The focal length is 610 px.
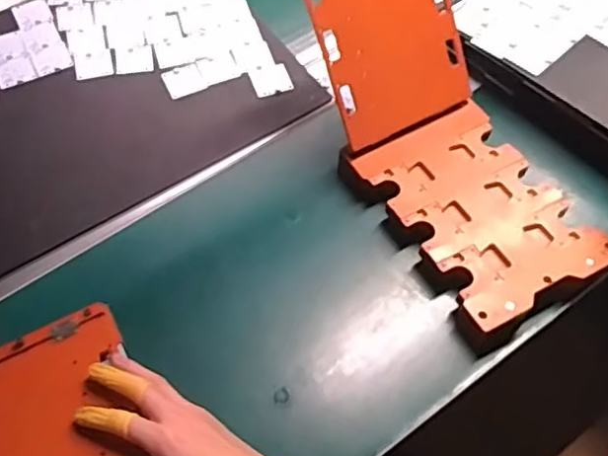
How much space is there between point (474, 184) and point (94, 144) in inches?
17.10

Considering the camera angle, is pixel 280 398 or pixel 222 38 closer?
pixel 280 398

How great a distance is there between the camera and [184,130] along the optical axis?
0.736 meters

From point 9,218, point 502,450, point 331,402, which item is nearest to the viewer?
point 331,402

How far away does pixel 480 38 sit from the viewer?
751mm

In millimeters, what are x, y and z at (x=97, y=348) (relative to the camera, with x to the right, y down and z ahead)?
(-189, 110, 545)

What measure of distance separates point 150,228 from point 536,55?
0.483 metres

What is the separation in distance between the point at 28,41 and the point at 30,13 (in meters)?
0.051

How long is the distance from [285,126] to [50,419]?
426mm

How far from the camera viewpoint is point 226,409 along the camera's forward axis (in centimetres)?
56.7

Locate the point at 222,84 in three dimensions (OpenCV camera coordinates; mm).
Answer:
(-104, -182, 767)

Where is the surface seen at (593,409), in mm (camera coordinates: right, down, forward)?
(397, 251, 906)

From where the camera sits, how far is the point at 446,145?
27.40 inches

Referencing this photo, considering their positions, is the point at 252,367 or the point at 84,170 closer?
the point at 252,367

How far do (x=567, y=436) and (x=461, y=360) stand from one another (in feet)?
1.330

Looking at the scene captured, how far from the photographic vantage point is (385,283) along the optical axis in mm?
651

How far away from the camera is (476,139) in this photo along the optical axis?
70.3 centimetres

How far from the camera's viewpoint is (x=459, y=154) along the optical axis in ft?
2.268

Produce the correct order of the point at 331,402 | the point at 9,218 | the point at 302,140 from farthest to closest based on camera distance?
the point at 302,140, the point at 9,218, the point at 331,402

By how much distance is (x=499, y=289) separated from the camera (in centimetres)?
60.8

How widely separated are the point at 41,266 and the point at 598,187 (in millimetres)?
623

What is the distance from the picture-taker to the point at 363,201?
0.689 meters

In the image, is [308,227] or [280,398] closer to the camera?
[280,398]
